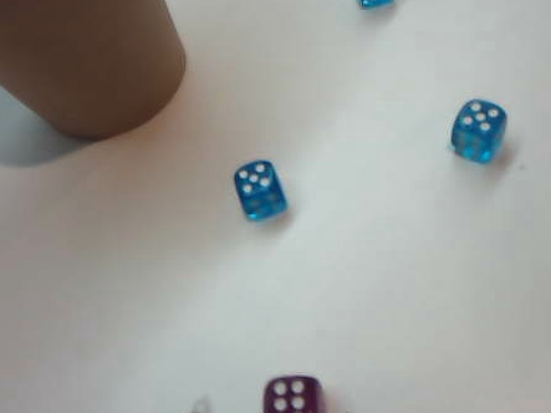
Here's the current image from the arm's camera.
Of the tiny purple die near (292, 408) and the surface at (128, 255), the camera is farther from the surface at (128, 255).
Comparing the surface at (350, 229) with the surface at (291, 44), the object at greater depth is the surface at (291, 44).
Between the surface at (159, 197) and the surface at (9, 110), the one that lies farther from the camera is the surface at (9, 110).
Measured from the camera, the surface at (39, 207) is 18cm away.
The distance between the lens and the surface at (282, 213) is 16cm.
